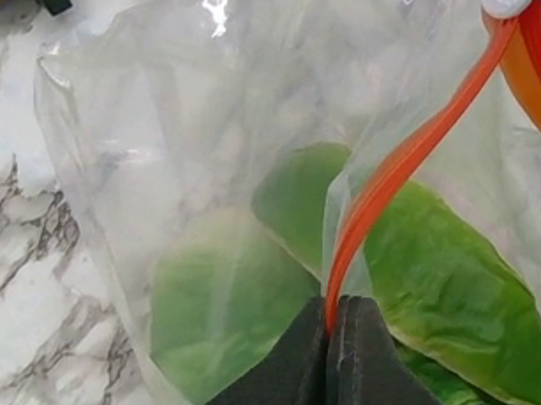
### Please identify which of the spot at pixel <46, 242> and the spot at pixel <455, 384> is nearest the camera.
the spot at pixel <455, 384>

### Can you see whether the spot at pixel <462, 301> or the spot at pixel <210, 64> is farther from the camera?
the spot at pixel <210, 64>

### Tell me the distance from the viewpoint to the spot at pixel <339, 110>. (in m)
That's 0.417 metres.

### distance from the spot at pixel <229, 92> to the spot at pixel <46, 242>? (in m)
Approximately 0.122 metres.

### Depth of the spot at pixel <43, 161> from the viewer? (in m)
It's 0.417 metres away.

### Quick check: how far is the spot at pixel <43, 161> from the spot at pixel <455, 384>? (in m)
They're about 0.272 metres apart.

